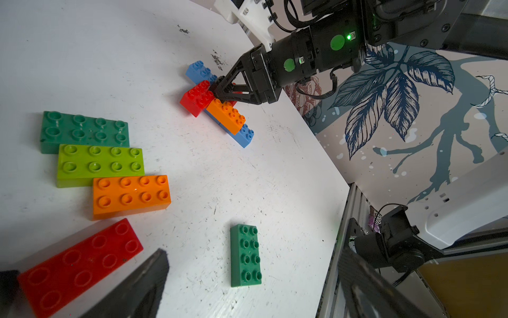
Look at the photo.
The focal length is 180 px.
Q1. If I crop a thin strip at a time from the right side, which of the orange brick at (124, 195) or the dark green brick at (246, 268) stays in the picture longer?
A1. the orange brick

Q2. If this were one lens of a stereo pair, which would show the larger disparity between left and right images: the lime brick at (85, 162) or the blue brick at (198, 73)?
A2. the lime brick

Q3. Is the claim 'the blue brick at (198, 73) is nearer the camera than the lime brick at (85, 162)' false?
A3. yes

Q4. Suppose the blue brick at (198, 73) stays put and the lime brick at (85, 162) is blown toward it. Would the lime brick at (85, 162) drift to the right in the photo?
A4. yes

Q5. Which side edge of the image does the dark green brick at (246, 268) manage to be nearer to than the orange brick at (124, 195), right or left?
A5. right

